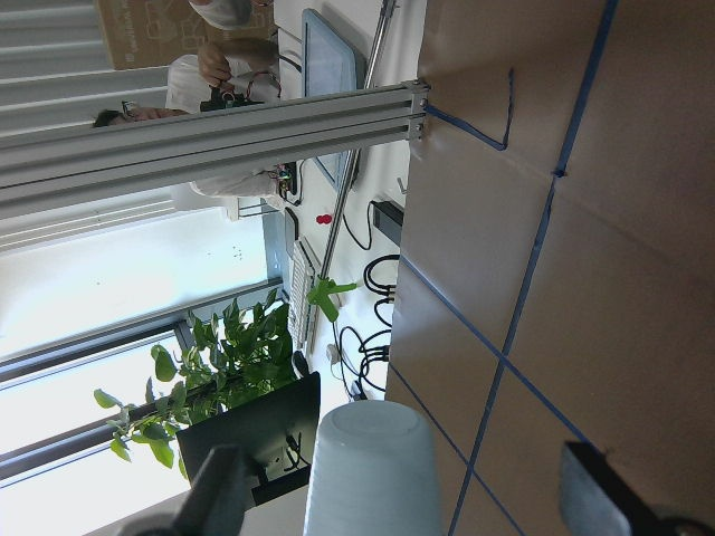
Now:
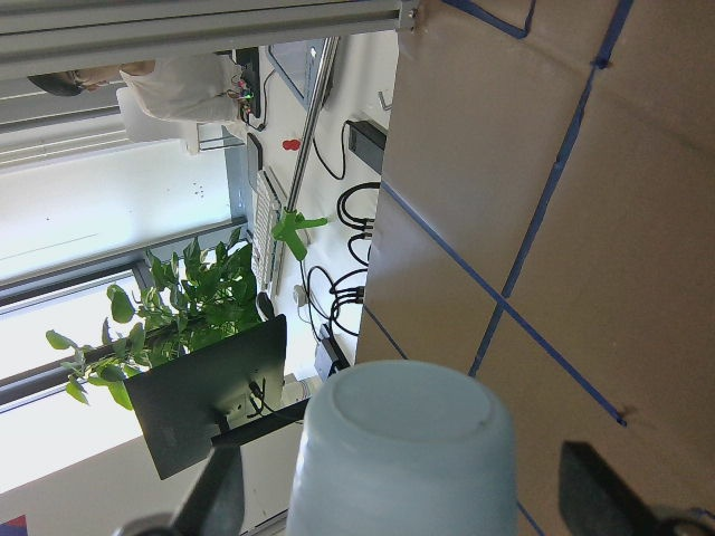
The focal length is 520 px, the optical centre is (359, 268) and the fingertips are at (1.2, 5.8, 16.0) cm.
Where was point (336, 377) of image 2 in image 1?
[336, 409]
